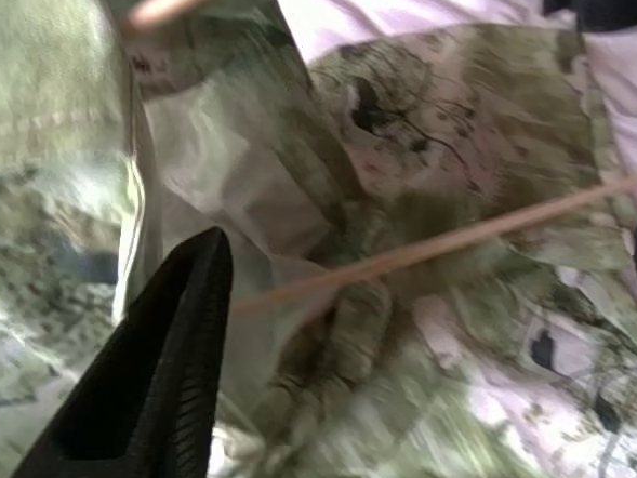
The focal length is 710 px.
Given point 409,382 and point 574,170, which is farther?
point 574,170

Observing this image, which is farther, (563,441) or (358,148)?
(358,148)

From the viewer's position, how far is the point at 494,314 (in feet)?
1.254

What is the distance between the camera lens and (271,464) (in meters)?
0.341

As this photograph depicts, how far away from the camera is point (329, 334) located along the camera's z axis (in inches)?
14.70

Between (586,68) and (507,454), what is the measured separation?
0.263 meters

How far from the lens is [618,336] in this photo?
38.0 centimetres

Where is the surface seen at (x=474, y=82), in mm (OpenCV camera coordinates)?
(96, -95, 434)

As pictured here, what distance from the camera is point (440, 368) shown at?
363 mm

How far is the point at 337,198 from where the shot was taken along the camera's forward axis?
0.379m

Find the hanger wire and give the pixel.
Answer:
(500, 220)

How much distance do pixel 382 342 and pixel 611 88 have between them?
24.3 centimetres

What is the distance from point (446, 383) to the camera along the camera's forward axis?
14.14 inches

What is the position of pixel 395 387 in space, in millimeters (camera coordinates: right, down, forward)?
(39, 77, 359)

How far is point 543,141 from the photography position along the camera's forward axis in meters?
0.431

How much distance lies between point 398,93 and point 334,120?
44 millimetres

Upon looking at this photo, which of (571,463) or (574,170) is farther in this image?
(574,170)

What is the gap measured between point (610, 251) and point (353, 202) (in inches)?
5.94
